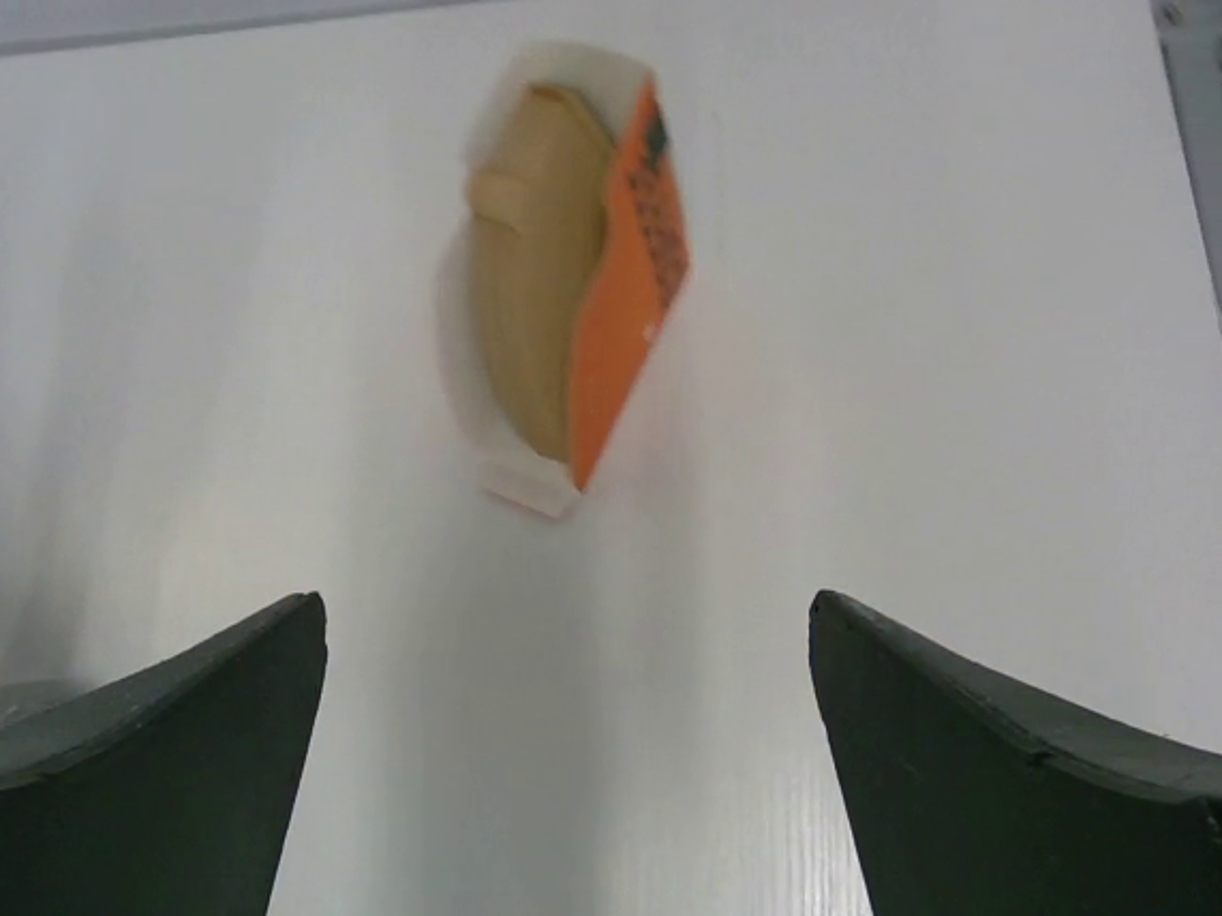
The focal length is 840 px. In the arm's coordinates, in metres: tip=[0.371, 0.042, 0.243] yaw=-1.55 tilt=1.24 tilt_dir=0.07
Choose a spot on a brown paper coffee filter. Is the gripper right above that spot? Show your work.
Brown paper coffee filter: pixel (540, 187)
Going straight down, the gripper lands at: (649, 732)
Error right in the picture: about -0.027 m
Error up in the picture: about 0.194 m
Picture right, in the arm's axes = (cos(yaw), sin(yaw)) = (cos(-1.55), sin(-1.55)) = (0.021, -1.000)
Picture up, in the arm's axes = (-sin(yaw), cos(yaw)) = (1.000, 0.021)
Move = error right * picture right + error up * picture up = -0.027 * (0.021, -1.000) + 0.194 * (1.000, 0.021) = (0.193, 0.031) m
Goal = tip + move = (0.371, 0.042) + (0.193, 0.031) = (0.564, 0.073) m
Length of the move = sqrt(0.193^2 + 0.031^2) = 0.195 m
Lined up (within 0.02 m)? 0.195 >= 0.02, so no
